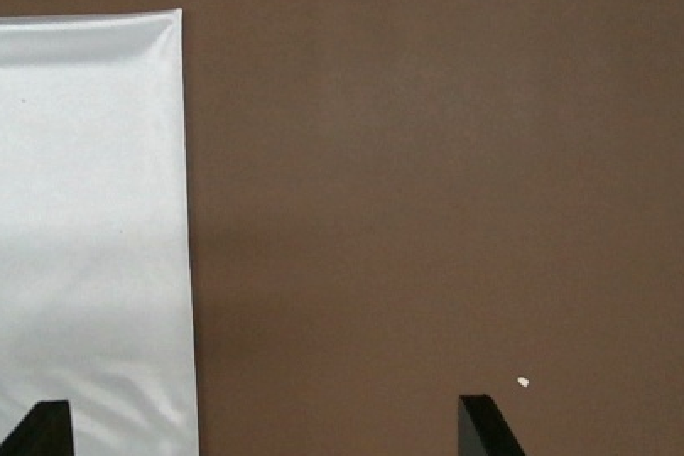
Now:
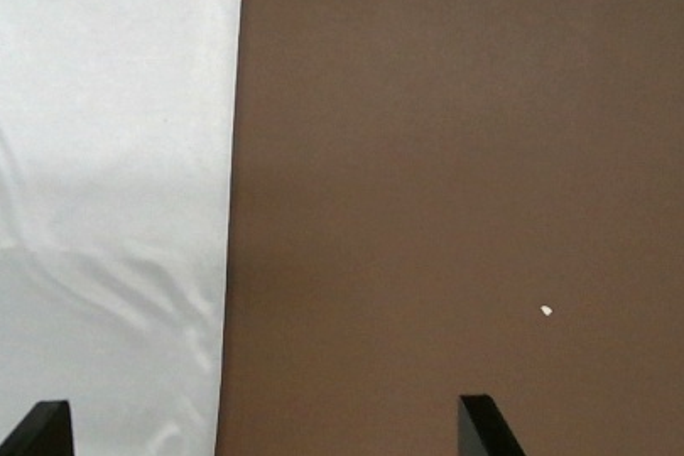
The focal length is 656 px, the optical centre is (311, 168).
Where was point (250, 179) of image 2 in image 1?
[211, 282]
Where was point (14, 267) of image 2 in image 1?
out of view
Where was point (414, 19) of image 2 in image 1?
[355, 107]
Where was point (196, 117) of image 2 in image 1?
[151, 225]
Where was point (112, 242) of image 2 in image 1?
[77, 360]
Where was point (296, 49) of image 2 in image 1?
[243, 148]
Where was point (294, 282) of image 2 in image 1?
[266, 381]
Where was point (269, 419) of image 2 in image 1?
out of view
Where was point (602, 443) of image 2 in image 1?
out of view
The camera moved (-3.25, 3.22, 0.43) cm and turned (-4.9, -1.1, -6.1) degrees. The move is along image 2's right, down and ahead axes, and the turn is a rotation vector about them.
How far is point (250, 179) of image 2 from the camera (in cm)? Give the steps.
In image 1: (211, 282)
Lens distortion: small
Corrected for the turn = (211, 282) rotated by (4.9, 1.1, 6.1) degrees = (216, 214)
Disparity in y = 214 - 179 = 35 px
Pixels from centre = 214 - 168 = 46 px
Depth = (focal length × move down - pixels from centre × move ahead) / disparity = (656 × 3.22 - 46 × 0.43) / 35 = (2112.32 - 19.78) / 35 = 2092.54 / 35 = 59.8 cm
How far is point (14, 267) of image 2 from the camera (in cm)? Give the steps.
In image 1: out of view, so can't triangulate
Depth ≈ 61.0 cm
